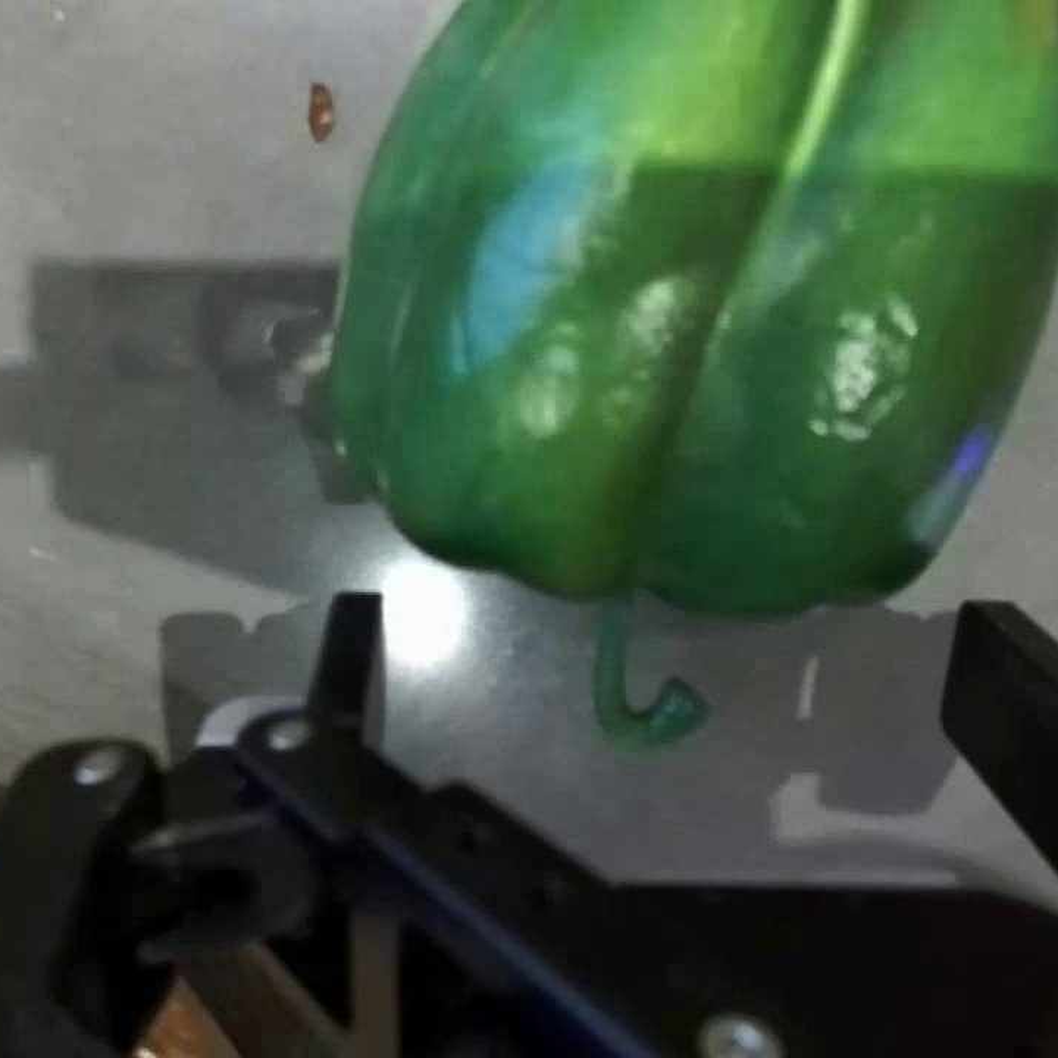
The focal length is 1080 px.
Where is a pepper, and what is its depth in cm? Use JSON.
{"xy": [710, 324], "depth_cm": 10.7}
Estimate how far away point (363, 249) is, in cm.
13.3
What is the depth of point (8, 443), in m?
0.182
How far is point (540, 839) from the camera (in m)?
0.093
